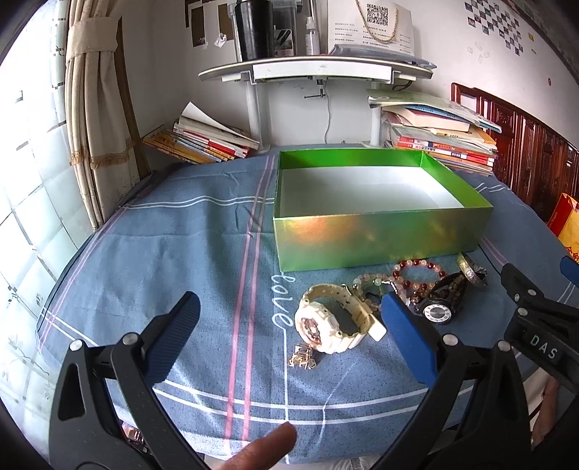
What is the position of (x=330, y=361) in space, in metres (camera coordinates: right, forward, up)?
(0.035, 0.161, -0.110)

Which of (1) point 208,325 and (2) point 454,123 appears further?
(2) point 454,123

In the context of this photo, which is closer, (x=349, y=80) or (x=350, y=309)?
(x=350, y=309)

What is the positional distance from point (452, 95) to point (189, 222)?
87.5cm

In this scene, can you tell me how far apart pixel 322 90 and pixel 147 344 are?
65.0 cm

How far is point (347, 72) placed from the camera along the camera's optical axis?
0.303m

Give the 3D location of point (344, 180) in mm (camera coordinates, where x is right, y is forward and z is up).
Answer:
(100, 388, 89)

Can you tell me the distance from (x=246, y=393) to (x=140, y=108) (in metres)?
0.684

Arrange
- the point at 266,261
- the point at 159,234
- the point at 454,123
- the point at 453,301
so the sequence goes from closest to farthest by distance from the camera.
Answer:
the point at 453,301, the point at 266,261, the point at 159,234, the point at 454,123

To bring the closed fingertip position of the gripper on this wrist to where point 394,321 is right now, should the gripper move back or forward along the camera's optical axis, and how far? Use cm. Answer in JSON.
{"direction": "back", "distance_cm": 4.0}

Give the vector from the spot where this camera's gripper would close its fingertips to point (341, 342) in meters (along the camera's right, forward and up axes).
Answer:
(0.040, 0.021, -0.052)

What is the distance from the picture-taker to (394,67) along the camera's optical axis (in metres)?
0.293

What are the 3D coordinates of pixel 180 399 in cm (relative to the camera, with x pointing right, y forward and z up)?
(-9.2, 13.0, -14.4)

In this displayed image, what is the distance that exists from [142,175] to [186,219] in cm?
28.4

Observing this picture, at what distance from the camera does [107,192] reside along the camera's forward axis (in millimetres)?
365

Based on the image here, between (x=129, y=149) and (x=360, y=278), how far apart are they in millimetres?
545

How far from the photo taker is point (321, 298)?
0.705 feet

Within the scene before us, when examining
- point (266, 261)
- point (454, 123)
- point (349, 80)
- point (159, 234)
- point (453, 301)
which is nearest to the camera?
point (453, 301)

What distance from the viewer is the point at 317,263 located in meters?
0.234

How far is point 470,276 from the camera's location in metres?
0.175

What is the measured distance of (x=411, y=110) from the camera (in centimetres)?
38.0

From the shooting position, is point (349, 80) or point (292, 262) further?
point (349, 80)

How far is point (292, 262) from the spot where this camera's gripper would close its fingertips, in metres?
0.103

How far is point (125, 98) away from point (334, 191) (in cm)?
54.7

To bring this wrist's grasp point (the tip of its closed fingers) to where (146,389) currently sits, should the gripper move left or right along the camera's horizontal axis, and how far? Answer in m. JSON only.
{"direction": "left", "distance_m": 0.040}

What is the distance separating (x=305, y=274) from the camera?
0.242m

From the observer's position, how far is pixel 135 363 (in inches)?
1.95
